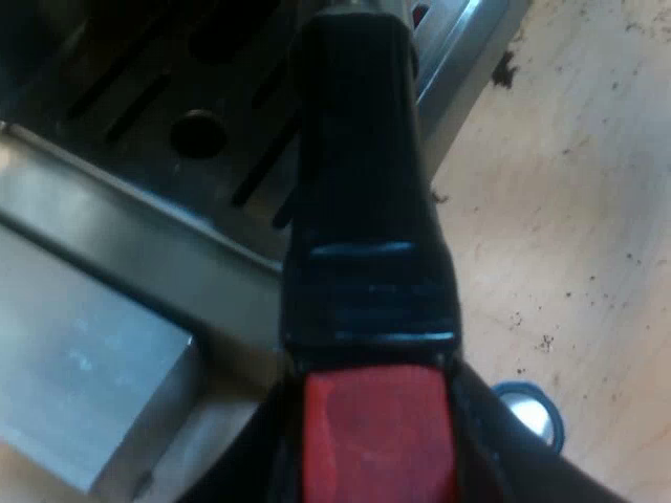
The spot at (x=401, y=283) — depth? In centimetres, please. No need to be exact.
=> 9cm
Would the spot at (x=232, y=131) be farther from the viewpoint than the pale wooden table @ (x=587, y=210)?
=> No
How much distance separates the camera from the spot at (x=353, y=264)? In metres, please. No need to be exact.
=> 0.09m
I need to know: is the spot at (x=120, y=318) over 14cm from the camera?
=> Yes
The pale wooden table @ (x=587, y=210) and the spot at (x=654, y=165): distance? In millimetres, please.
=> 46mm
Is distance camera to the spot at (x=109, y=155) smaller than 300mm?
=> Yes
